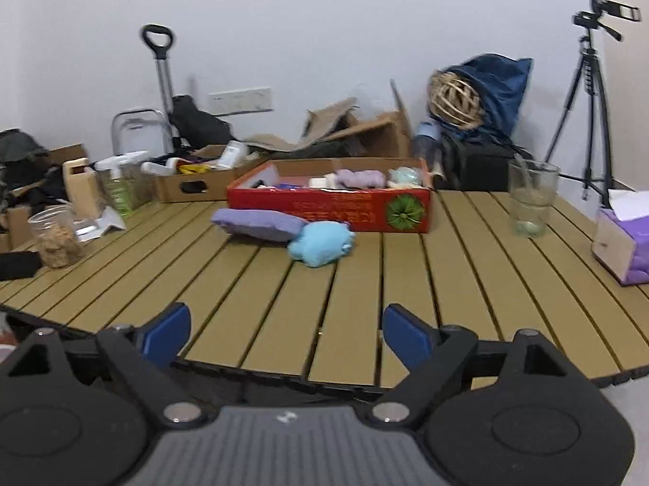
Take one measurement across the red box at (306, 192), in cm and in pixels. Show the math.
Physical size ≈ 32.0 cm
Opposite edges: (227, 191), (429, 196)
Size in pixels = √((429 − 227)² + (196 − 191)²) = 202 px
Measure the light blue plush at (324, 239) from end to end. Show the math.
Physical size ≈ 8.6 cm
Opposite edges: (291, 256), (349, 228)
Size in pixels = √((349 − 291)² + (256 − 228)²) = 64 px
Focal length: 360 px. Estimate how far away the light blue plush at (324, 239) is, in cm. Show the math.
Distance from the camera = focal length × physical size / size in pixels = 360 × 8.6 / 64 = 48.4 cm
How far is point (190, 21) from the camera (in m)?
1.216
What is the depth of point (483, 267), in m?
0.397
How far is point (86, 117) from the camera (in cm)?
146.1
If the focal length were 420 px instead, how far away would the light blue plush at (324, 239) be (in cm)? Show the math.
Distance from the camera = focal length × physical size / size in pixels = 420 × 8.6 / 64 = 56.4 cm
